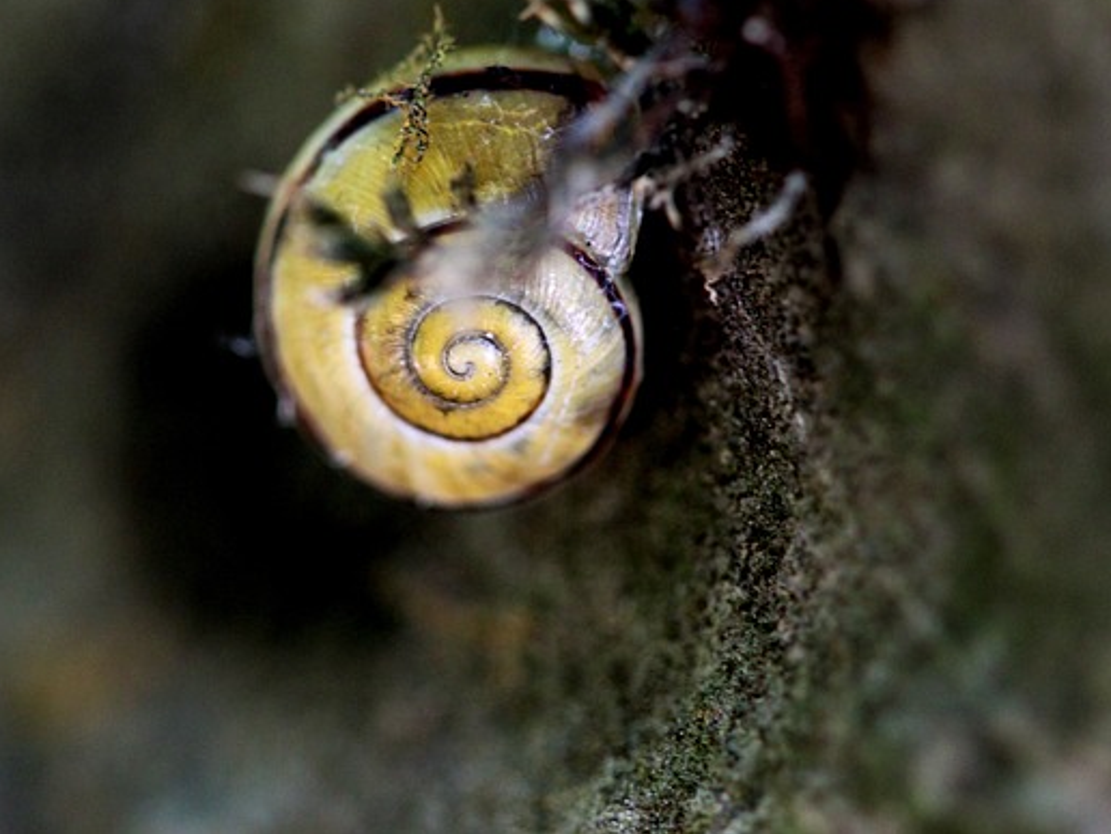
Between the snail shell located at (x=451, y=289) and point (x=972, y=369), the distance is 2.3cm.
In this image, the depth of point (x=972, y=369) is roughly 7.1cm.
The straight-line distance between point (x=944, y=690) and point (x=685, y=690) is 1.6cm.
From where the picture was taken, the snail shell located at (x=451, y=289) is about 8.3cm away.
